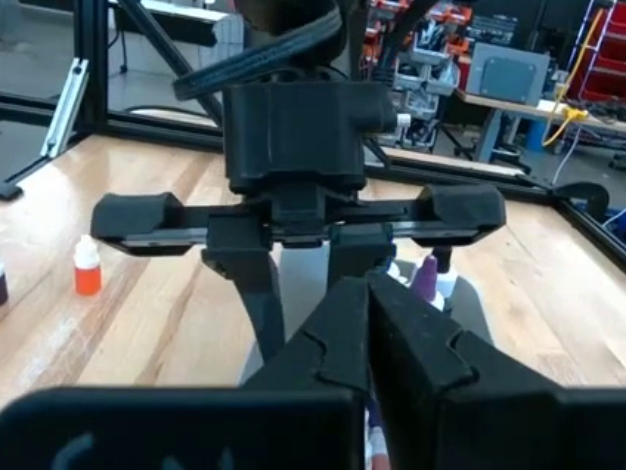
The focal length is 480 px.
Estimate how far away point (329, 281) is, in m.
0.219
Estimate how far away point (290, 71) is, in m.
0.205
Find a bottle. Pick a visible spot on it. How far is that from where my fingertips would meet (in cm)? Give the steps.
Where the fingertips would meet: at (365, 288), depth ≈ 10.9 cm
Bottle: at (87, 272), depth ≈ 37.4 cm
Ahead = object depth - fingertip depth = 37.4 - 10.9 = 26.5 cm
Right of the fingertips ≈ -19.2 cm
Down from the fingertips ≈ 3.3 cm
Distance = √(ahead² + right² + down²) = √(26.5² + (-19.2)² + 3.3²) = 32.9 cm
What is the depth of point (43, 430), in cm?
3.6
